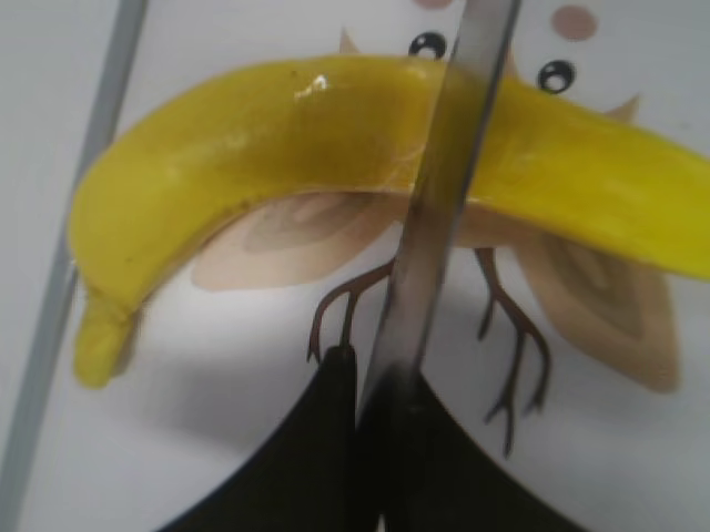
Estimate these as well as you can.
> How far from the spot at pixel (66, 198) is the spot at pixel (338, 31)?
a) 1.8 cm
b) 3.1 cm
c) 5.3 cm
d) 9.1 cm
d
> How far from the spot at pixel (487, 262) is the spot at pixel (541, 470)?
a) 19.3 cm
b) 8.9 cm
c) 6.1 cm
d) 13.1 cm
c
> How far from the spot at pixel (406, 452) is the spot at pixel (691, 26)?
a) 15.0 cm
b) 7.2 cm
a
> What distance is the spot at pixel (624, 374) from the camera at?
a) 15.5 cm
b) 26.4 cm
a
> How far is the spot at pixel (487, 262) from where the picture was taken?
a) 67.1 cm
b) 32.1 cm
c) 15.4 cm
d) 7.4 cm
c
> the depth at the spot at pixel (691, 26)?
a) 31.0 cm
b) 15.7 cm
b
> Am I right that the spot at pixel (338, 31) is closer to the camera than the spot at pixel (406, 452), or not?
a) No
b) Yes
a
